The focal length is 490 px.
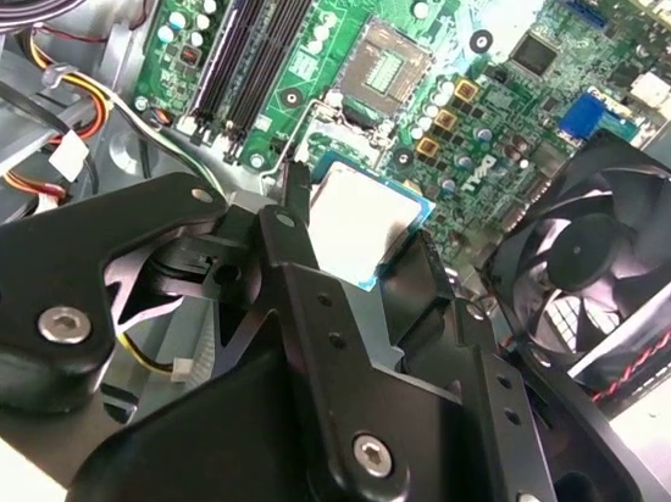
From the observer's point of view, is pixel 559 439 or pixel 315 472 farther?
pixel 559 439

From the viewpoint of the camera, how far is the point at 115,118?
282 millimetres

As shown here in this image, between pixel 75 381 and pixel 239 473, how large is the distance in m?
0.02

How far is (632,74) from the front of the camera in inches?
10.49

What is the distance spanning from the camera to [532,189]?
11.94 inches

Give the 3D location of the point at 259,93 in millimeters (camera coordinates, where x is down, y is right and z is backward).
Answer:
(-86, -42, -264)

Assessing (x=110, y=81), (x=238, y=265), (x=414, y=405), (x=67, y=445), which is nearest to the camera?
(x=67, y=445)

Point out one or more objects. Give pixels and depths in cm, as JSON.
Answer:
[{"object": "black fan", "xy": [611, 268], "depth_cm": 19.7}, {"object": "cpu", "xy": [358, 217], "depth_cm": 14.7}]

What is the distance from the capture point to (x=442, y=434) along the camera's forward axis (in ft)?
0.27

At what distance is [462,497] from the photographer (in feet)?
0.24

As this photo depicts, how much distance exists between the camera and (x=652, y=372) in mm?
178

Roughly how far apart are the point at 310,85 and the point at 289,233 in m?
0.18

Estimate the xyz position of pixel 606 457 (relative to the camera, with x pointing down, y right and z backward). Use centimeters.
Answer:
(4.0, 5.3, -9.5)

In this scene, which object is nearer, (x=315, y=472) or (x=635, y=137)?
(x=315, y=472)

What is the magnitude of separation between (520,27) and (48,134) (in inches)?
9.30

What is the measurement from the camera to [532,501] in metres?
0.07

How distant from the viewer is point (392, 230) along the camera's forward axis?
5.90 inches

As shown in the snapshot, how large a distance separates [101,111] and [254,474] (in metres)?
0.24
